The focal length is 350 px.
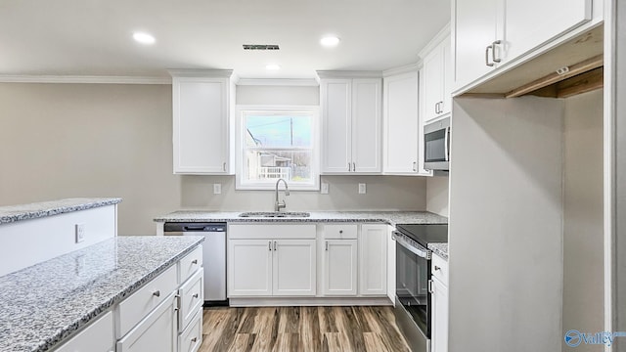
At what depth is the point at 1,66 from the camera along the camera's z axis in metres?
3.51

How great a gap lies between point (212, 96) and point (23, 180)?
7.84 feet

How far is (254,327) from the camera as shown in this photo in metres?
2.97

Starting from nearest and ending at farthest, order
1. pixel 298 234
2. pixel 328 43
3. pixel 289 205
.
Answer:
pixel 328 43 → pixel 298 234 → pixel 289 205

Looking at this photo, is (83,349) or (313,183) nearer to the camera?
(83,349)

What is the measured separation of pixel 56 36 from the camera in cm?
270

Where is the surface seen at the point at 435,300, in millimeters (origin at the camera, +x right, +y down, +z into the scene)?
(727, 738, 2047)

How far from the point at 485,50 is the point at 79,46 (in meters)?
3.11

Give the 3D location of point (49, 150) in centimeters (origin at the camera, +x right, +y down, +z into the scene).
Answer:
(-296, -29, 388)

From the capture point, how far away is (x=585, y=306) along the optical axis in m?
1.53

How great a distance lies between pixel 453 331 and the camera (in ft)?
5.54

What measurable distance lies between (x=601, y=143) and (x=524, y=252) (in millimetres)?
573

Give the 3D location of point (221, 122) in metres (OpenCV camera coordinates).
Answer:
(-0.94, -0.55, 3.54)

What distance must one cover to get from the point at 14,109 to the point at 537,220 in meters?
5.00

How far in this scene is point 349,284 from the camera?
11.1ft

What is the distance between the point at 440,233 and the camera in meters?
2.55

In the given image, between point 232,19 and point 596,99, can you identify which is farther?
point 232,19

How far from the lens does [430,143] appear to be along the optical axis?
2.74 m

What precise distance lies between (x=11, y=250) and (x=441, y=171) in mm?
2573

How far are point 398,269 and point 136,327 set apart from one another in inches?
82.9

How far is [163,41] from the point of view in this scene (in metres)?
2.75

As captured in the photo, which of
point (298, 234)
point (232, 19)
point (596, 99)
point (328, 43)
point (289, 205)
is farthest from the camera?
point (289, 205)

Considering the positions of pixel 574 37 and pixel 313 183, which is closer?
pixel 574 37
